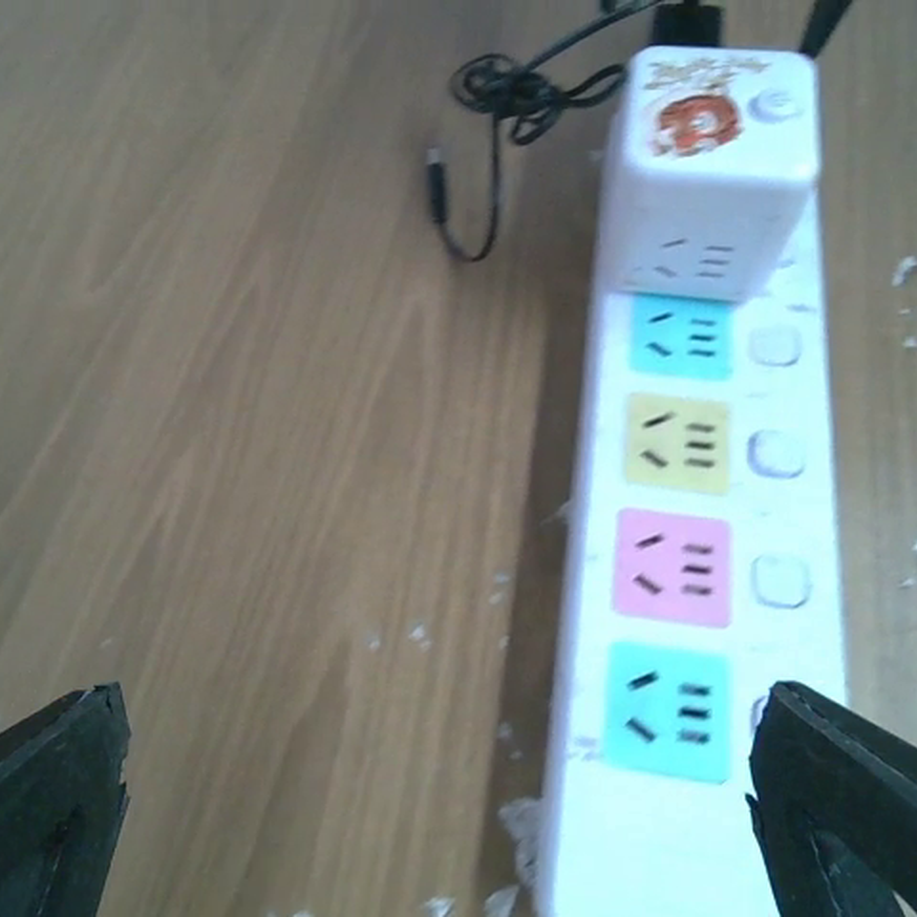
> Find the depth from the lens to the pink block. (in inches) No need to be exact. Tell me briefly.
Somewhere near 9 inches.
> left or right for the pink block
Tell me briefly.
Right, judging by the image.
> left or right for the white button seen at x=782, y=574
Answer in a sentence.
For the white button seen at x=782, y=574, it's right.
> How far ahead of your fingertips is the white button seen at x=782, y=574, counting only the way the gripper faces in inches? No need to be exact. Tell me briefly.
Around 4 inches to go.
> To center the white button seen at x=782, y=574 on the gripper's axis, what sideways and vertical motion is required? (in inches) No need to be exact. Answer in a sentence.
It's 4 inches right and 2 inches down.
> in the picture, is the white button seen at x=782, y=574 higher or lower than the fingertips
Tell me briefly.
The white button seen at x=782, y=574 is higher in the picture.
